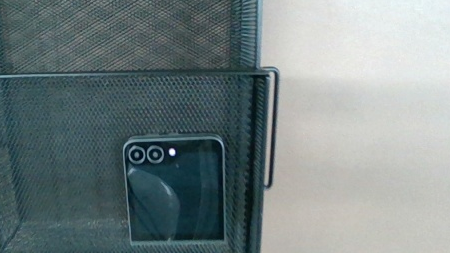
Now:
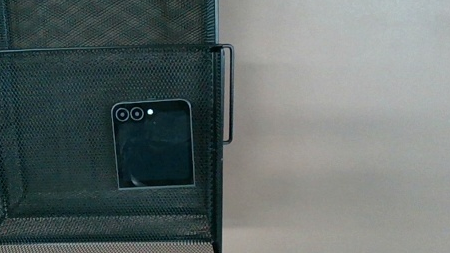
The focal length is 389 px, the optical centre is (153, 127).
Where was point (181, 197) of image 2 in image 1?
hidden
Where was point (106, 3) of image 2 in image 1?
[115, 4]
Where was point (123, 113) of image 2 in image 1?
[138, 153]
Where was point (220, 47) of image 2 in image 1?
[265, 75]
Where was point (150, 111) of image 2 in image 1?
[172, 151]
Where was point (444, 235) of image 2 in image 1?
out of view
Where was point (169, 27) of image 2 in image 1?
[191, 33]
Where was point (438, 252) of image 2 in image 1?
out of view
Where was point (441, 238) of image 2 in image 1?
out of view
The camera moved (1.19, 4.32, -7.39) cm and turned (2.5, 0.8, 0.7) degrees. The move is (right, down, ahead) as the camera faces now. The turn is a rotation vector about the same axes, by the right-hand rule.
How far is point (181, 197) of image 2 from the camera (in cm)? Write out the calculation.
Same point in image 1: hidden, so can't triangulate
Depth: about 47.9 cm
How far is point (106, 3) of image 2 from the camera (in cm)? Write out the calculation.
Same point in image 1: (115, 4)
Lens distortion: small
Corrected for the turn = (115, 4) rotated by (-2.5, -0.8, -0.7) degrees = (109, 23)
Disparity in y = 23 - 3 = 20 px
Pixels from centre = 23 - 127 = -104 px
Depth = (focal length * move down - pixels from centre * move ahead) / disparity = (389 * 4.32 - (-104) * (-7.39)) / 20 = (1680.48 - 768.56) / 20 = 911.92 / 20 = 45.6 cm
